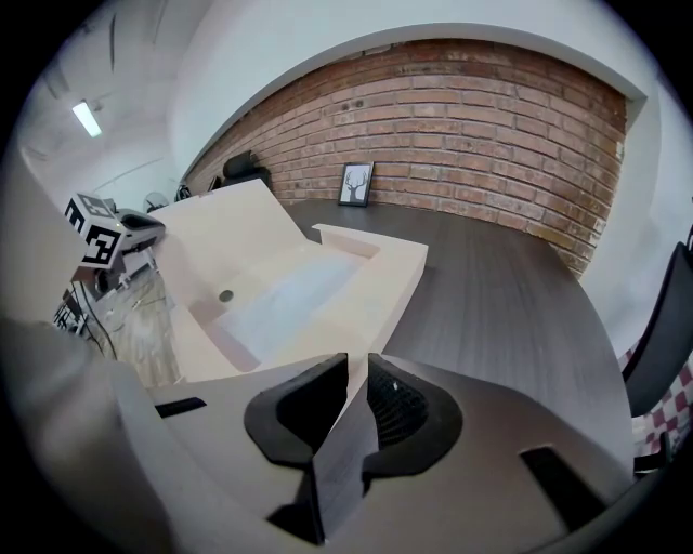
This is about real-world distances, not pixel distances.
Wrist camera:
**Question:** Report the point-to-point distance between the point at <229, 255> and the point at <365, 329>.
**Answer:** Just about 31.7 cm.

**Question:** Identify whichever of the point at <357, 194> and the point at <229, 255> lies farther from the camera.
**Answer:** Looks like the point at <357, 194>.

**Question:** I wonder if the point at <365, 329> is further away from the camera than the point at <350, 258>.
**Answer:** no

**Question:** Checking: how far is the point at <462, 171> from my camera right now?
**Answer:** Roughly 45.9 cm from the viewpoint.

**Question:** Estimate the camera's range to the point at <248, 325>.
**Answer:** The depth is 20.3 cm.

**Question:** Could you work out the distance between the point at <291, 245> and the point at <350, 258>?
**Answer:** They're about 15.8 cm apart.

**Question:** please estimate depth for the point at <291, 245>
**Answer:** Estimated at 37.4 cm.

